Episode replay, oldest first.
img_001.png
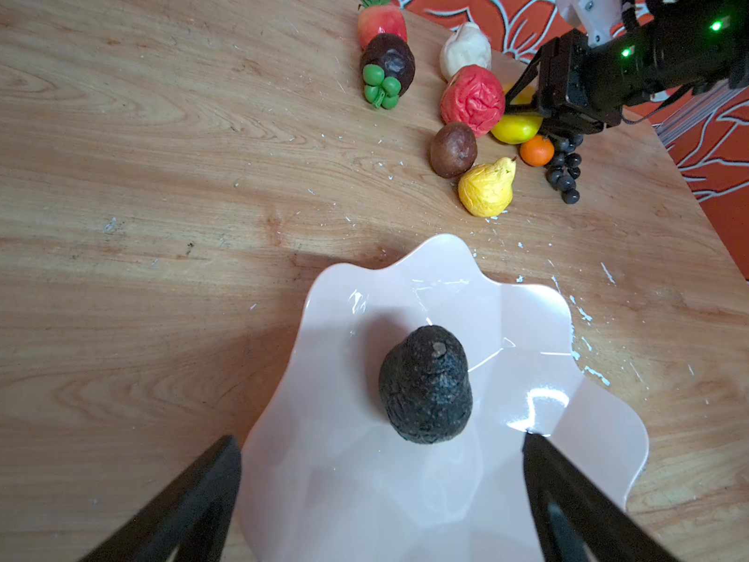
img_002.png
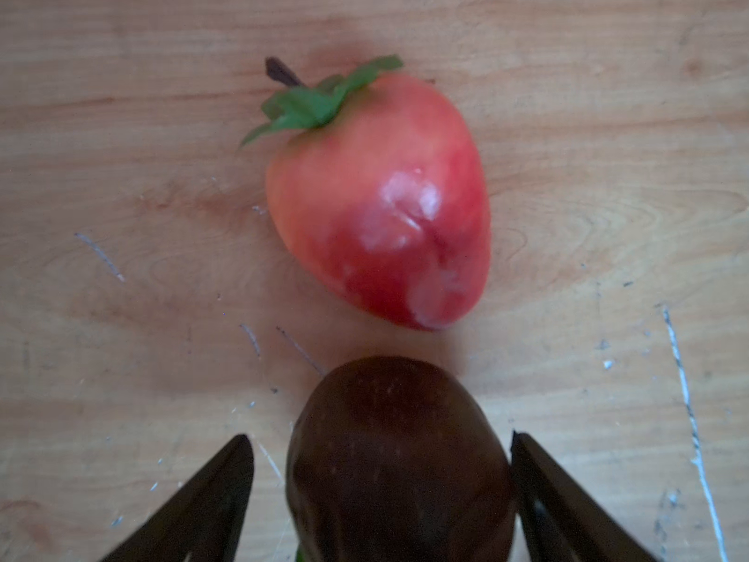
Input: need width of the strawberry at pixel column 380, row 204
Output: about 2.1 inches
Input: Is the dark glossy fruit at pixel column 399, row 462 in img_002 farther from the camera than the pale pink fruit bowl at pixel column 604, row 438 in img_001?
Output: no
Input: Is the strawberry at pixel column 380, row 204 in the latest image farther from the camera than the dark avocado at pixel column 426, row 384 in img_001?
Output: no
